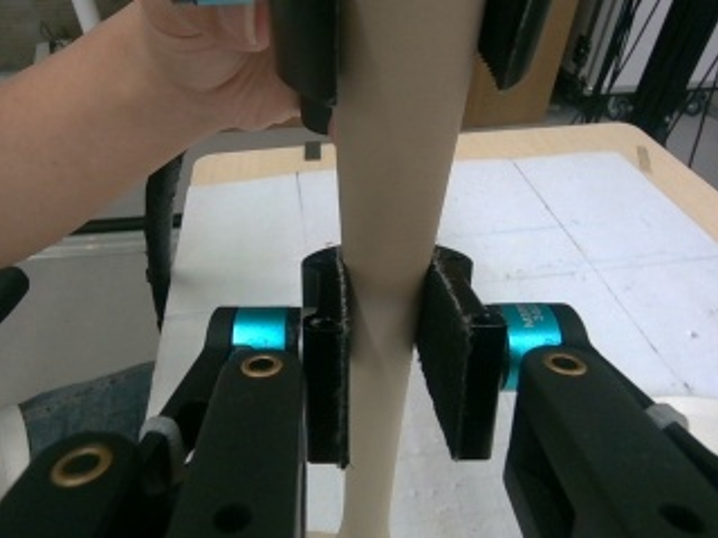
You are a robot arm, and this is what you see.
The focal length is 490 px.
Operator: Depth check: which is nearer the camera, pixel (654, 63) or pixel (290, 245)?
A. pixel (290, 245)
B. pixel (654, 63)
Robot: A
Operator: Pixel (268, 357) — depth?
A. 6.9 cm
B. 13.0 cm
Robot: A
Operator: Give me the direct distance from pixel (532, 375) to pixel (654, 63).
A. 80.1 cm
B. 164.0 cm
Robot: B
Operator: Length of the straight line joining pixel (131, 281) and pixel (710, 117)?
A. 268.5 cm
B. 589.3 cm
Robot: A
